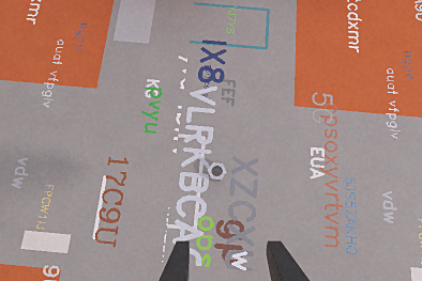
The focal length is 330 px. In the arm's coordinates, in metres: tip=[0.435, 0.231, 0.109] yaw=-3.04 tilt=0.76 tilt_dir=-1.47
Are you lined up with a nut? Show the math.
Nut: pixel (220, 167)
Going straight down, the gripper lands at: (220, 249)
Gap right in the picture ≈ 0.001 m
Gap up in the picture ≈ 0.061 m
Picture right, in the arm's axes = (cos(yaw), sin(yaw)) = (cos(-3.04), sin(-3.04)) = (-0.995, -0.101)
Picture up, in the arm's axes = (-sin(yaw), cos(yaw)) = (0.101, -0.995)
Move = gap right × picture right + gap up × picture up = 0.001 × (-0.995, -0.101) + 0.061 × (0.101, -0.995) = (0.005, -0.061) m
Goal = tip + move = (0.435, 0.231) + (0.005, -0.061) = (0.440, 0.170) m
Distance to move = √(0.005² + (-0.061)²) = 0.061 m
Lined up (within 0.02 m)? 0.061 ≥ 0.02, so no
